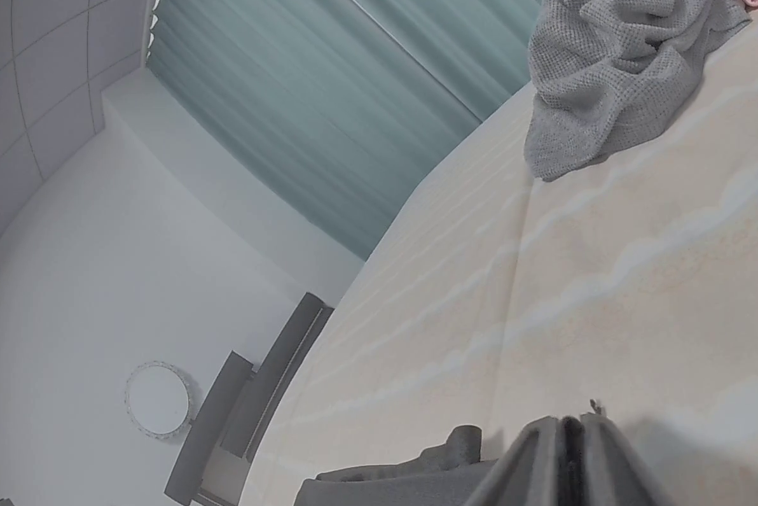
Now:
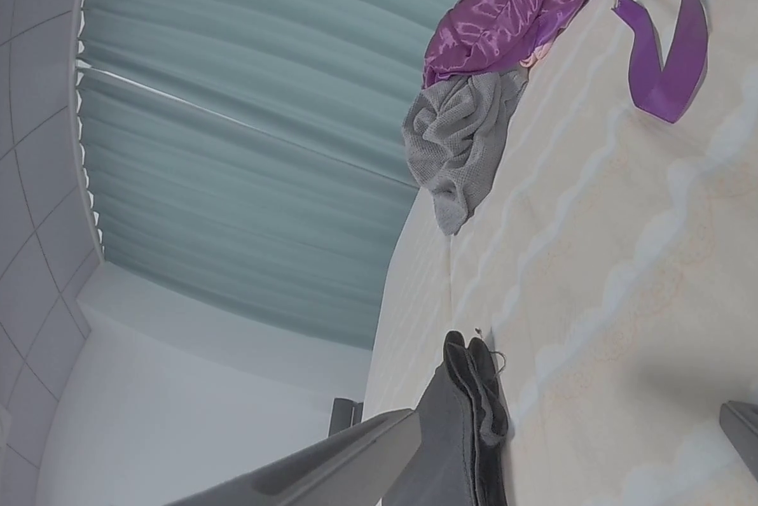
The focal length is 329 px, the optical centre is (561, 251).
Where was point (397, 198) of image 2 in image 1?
[453, 126]
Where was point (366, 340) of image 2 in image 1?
[364, 250]
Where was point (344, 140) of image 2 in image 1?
[430, 42]
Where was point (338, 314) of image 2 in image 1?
[348, 213]
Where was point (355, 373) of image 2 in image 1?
[340, 277]
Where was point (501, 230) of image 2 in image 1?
[717, 210]
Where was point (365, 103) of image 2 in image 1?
[469, 13]
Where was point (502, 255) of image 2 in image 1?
[727, 267]
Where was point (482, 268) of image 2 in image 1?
[632, 264]
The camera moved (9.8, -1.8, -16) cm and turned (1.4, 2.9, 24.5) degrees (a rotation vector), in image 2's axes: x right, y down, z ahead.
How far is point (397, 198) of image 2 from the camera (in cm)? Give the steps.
In image 1: (453, 126)
Lens distortion: too large to triangulate
Estimated depth: about 171.9 cm
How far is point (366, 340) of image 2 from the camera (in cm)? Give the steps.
In image 1: (364, 250)
Lens distortion: too large to triangulate
Estimated depth: about 241.7 cm
